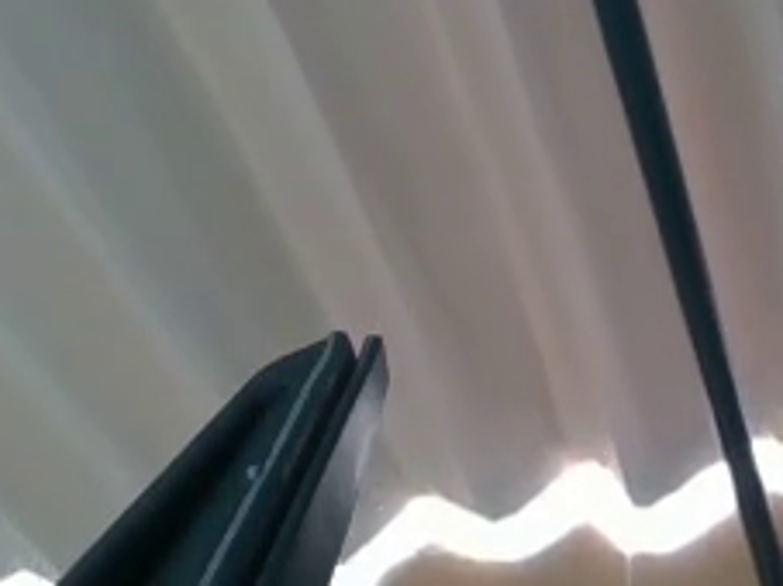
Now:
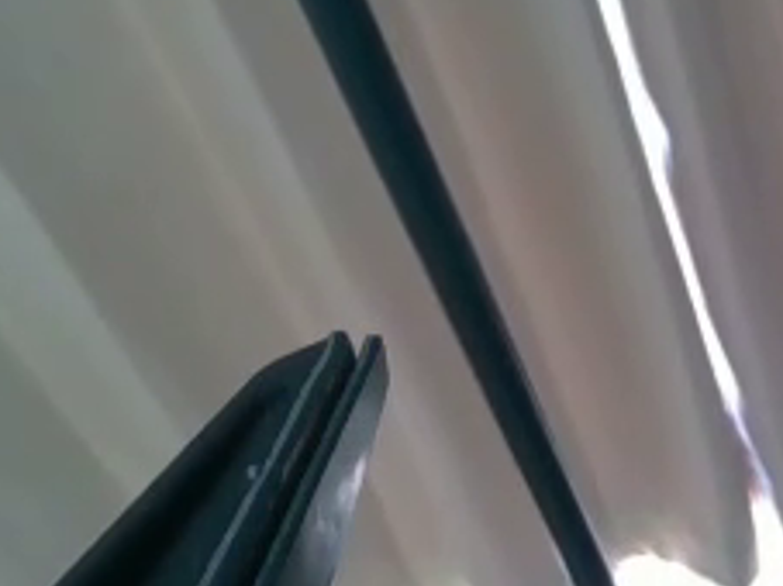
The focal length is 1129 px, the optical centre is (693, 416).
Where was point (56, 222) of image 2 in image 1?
[320, 89]
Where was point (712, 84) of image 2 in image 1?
out of view
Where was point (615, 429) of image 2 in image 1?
[755, 321]
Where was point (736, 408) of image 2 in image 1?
out of view
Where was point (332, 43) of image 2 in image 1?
out of view
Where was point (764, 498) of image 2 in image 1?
out of view
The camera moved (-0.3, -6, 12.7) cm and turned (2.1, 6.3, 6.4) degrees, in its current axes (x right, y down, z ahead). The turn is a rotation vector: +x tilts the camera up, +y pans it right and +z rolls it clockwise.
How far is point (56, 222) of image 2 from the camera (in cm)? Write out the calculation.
Match in image 1: (320, 89)
Lens distortion: small
With the camera's turn undone = (320, 89) rotated by (-2.1, -6.3, -6.4) degrees = (147, 172)
Parallax in x = 147 - 56 = 91 px
Pixels from centre = 147 - 693 = -546 px
Depth = (focal length * move right - pixels from centre * move ahead) / parallax = (1129 * (-0.3) - (-546) * 12.7) / 91 = (-338.7 - (-6934.2)) / 91 = 6595.5 / 91 = 72.5 cm
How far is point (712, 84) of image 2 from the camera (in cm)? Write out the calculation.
Match in image 1: out of view, so can't triangulate
Depth: about 74.4 cm
